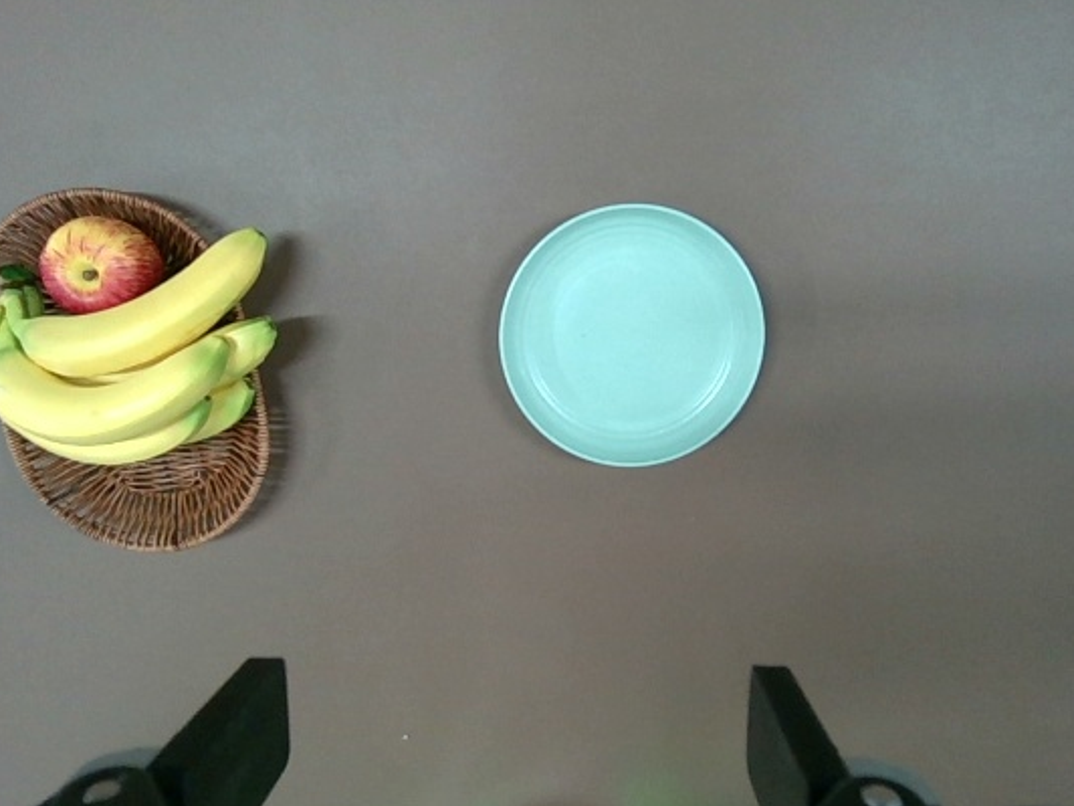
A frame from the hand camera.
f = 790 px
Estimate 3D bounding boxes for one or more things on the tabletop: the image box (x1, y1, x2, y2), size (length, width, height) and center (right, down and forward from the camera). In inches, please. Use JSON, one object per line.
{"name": "turquoise plate", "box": [499, 204, 765, 467], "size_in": [7.7, 7.6, 0.7], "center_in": [2.9, -2.0, 23.7]}

